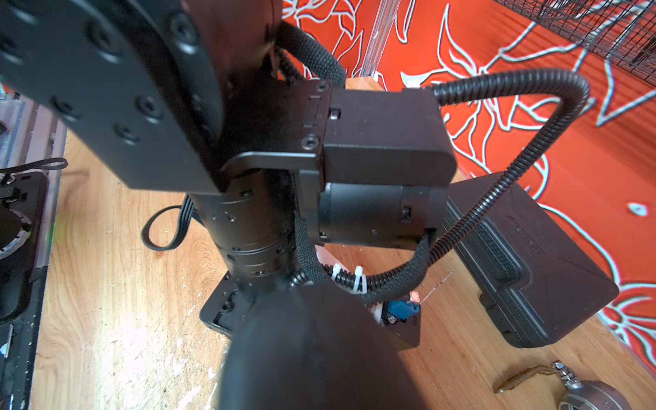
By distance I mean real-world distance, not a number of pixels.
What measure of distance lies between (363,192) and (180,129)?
0.07m

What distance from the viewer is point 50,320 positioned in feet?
0.83

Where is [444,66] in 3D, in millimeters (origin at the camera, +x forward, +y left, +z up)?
(538, -290, 292)

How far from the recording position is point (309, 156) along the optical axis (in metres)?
0.08

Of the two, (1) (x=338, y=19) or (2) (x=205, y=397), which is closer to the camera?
(2) (x=205, y=397)

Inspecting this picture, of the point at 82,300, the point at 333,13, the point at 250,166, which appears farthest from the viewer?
the point at 333,13

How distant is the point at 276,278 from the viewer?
0.15m

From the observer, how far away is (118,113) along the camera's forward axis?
61 mm

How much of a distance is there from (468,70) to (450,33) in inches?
3.50

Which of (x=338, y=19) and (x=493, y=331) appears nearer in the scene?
(x=493, y=331)

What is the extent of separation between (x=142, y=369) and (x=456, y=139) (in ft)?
2.22

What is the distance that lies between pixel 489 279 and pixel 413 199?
1.079 ft

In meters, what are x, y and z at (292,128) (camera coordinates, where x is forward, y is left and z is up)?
(0.090, 0.011, 0.026)

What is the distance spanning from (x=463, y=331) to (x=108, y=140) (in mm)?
416

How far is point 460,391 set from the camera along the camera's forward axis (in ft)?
0.93

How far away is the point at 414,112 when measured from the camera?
0.314 feet

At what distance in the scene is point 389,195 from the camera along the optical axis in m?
0.10

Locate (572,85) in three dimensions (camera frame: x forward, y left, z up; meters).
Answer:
(0.099, -0.108, 0.046)

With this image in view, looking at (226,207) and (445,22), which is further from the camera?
(445,22)

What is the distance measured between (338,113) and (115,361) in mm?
333

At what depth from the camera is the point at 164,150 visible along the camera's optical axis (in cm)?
6.9

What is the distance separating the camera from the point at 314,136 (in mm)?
88

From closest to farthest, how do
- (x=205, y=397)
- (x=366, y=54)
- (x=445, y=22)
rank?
(x=205, y=397) → (x=445, y=22) → (x=366, y=54)
